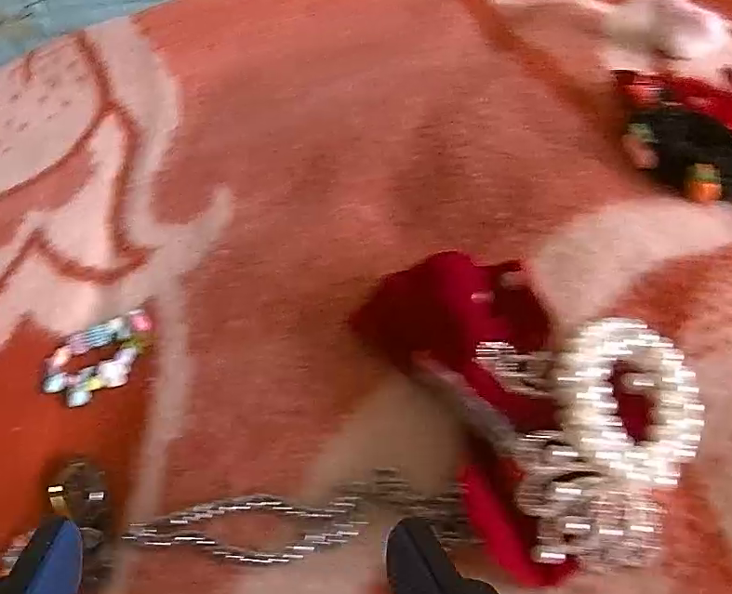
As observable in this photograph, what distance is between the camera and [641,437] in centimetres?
17.0

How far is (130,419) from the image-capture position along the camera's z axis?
25.0 cm

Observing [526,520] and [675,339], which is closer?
[526,520]

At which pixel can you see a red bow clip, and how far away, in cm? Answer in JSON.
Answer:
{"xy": [449, 314], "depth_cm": 20.2}

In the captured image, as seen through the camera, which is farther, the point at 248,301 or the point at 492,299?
the point at 248,301

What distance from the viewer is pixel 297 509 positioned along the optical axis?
0.189 m

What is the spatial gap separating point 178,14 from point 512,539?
440 mm

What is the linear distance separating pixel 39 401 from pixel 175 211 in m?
0.148

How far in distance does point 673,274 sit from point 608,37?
0.696ft

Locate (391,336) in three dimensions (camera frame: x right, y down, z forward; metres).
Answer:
(0.010, 0.015, 0.216)

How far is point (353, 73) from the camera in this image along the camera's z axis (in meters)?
0.371

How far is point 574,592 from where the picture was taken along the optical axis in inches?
5.63

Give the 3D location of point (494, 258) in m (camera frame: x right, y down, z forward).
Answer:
(0.055, -0.017, 0.242)

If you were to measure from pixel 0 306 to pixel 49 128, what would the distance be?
185 mm

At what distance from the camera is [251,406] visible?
0.229m

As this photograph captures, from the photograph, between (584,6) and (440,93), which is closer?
(440,93)

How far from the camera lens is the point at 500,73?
0.329m

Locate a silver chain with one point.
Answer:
(245, 528)

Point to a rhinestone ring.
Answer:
[631,398]

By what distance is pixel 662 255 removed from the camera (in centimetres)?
22.0

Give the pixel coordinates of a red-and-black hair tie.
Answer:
[691,133]
